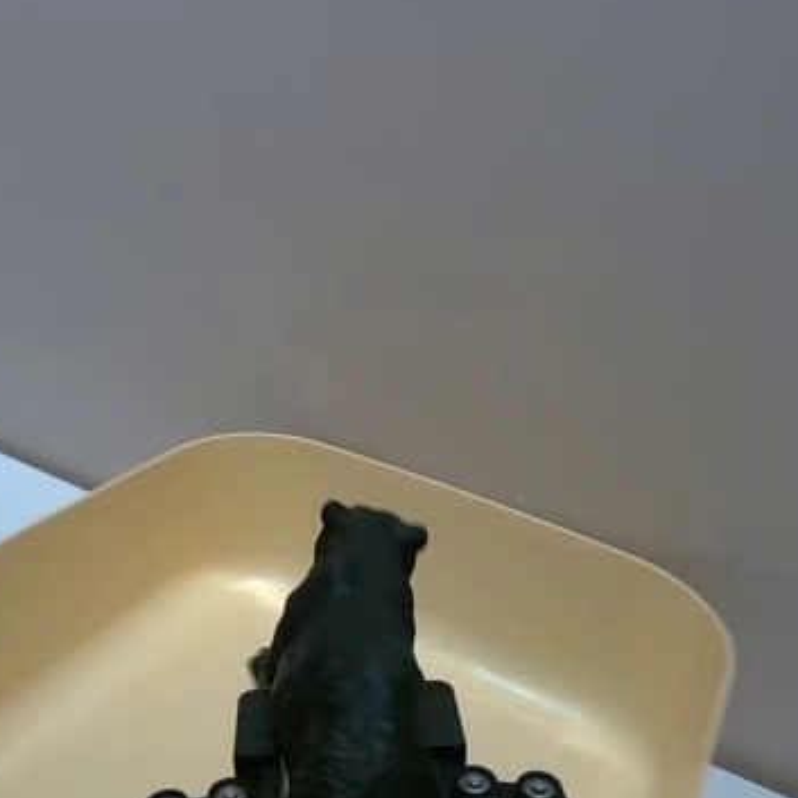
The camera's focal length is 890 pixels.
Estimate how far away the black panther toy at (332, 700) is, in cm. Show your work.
Real size ≈ 2.6 cm
Edge pixels: (271, 703), (418, 696)
Apparent size = √((418 - 271)² + (703 - 696)²) = 147 px
Depth = focal length × real size / apparent size = 890 × 2.6 / 147 = 15.7 cm
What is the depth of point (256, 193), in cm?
37.8
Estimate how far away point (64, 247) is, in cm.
44.2
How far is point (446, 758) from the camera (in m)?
0.15
